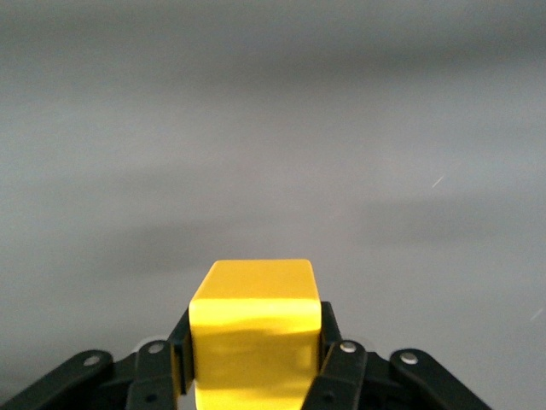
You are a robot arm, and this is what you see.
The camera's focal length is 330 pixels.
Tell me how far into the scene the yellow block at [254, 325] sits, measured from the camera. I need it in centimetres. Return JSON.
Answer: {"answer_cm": 12.1}
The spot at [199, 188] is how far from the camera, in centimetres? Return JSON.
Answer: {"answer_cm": 37.9}
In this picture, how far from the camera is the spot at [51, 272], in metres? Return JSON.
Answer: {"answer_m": 0.412}
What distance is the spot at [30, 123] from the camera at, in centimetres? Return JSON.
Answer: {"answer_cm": 35.9}
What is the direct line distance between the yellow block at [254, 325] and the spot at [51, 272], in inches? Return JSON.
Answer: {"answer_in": 15.8}
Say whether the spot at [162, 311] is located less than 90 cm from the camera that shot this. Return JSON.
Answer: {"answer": true}
